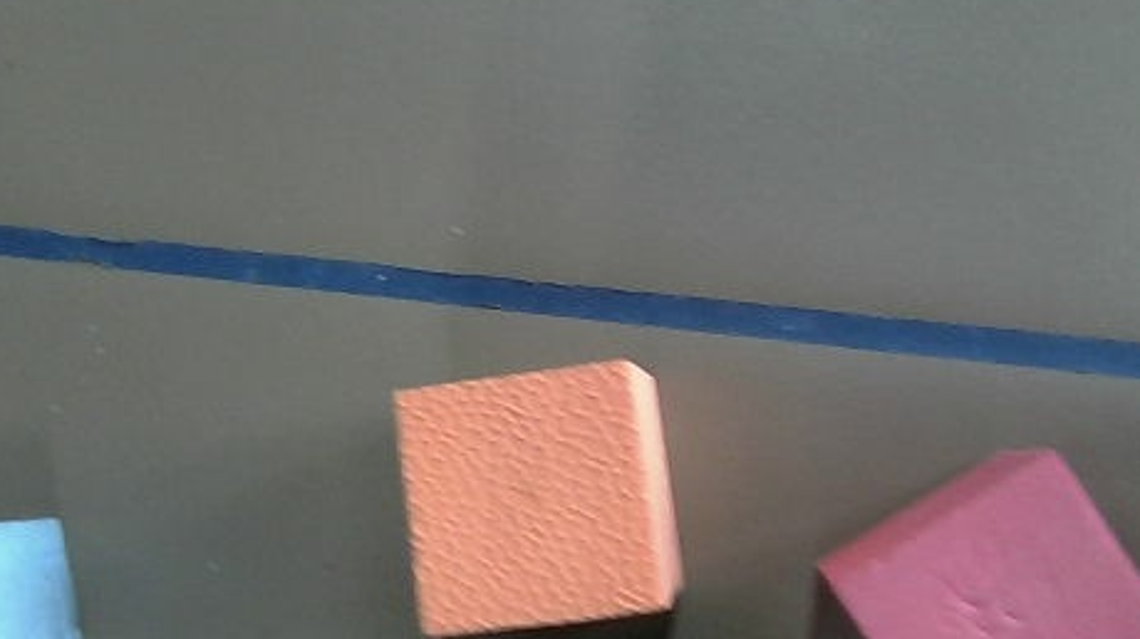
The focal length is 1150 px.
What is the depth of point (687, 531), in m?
0.32
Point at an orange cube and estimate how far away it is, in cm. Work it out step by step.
Pixel: (539, 499)
Edge pixels: (520, 376), (554, 621)
Size in pixels = sqrt((554 - 520)^2 + (621 - 376)^2) = 247 px
Physical size: about 5.9 cm
Distance = focal length * physical size / size in pixels = 1150 * 5.9 / 247 = 27.5 cm
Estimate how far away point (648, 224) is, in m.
0.33
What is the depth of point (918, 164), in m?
0.32
